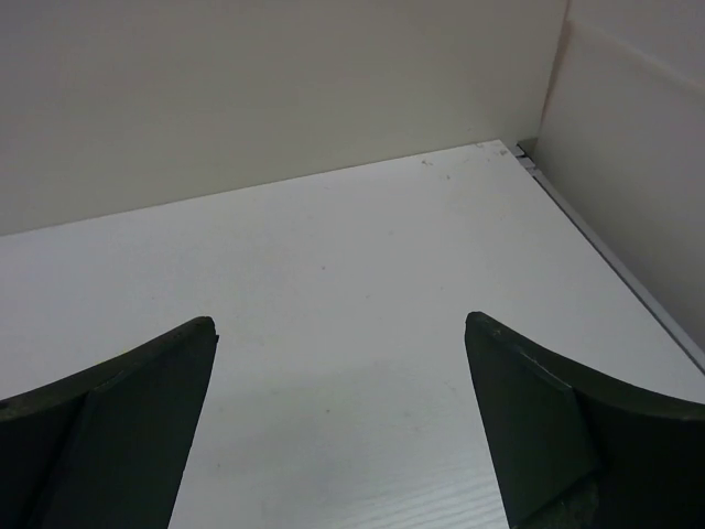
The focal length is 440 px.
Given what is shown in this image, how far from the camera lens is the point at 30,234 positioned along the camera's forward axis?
52.3 centimetres

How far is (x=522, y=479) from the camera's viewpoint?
0.326 ft

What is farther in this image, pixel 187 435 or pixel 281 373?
pixel 281 373

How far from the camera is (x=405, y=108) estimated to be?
521 millimetres

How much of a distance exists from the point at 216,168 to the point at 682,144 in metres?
0.475

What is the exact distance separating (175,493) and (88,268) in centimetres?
43.4

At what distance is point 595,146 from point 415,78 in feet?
0.698

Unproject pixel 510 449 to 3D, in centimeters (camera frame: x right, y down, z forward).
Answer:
(3.9, 4.5, 10.7)

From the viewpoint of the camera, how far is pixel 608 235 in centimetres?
47.8

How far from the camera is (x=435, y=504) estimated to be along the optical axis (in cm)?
28.3

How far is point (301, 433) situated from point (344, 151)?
35.1 centimetres

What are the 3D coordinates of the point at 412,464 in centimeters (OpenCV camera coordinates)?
(4.0, 13.7, 30.2)

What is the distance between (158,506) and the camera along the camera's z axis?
0.106 metres

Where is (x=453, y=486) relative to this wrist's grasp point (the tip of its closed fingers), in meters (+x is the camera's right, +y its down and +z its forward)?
(0.071, 0.127, 0.141)

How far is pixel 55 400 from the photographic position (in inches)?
3.12

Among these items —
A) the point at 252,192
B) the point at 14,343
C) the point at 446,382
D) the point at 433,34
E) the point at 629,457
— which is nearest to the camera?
the point at 629,457

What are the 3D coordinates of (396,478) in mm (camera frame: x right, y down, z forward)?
(28, 145, 297)

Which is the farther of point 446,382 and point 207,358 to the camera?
point 446,382

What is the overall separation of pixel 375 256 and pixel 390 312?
74mm

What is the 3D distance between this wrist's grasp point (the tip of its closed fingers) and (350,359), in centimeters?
22.4

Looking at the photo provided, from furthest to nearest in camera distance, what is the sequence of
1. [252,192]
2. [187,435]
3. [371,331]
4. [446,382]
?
[252,192], [371,331], [446,382], [187,435]

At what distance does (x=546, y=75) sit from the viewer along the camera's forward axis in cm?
52.6

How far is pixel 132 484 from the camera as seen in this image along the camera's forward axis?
0.094 metres

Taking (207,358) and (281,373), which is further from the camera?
(281,373)

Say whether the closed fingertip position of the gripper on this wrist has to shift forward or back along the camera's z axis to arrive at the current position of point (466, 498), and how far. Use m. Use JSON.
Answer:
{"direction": "forward", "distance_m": 0.135}

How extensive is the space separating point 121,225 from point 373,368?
362 millimetres

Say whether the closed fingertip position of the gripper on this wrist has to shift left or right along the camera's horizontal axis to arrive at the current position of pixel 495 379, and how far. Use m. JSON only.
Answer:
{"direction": "right", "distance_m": 0.043}
